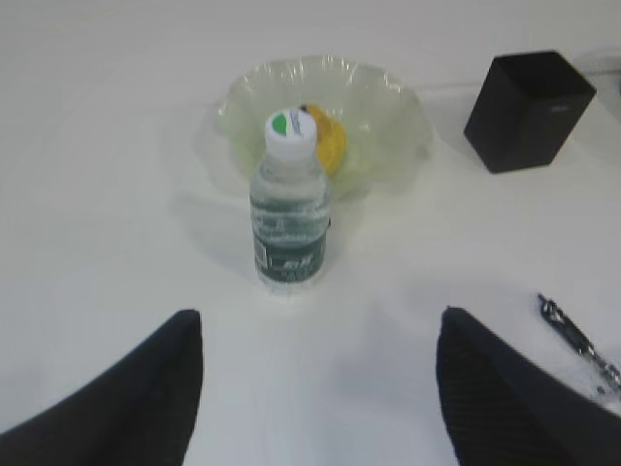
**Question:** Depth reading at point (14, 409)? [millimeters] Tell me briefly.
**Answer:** 348 mm or so.

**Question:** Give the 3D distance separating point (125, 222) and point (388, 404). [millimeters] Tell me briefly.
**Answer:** Estimated: 288 mm.

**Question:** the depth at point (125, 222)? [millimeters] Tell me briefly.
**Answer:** 458 mm or so.

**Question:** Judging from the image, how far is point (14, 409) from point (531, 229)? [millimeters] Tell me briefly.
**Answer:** Just about 469 mm.

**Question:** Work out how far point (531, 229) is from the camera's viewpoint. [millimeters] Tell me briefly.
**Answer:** 475 mm or so.

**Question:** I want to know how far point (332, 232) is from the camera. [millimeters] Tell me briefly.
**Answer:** 461 mm from the camera.

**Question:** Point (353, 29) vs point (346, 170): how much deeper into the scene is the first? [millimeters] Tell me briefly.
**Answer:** Around 180 mm, I think.

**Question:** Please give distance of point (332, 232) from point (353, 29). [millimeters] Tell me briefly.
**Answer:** Around 368 mm.

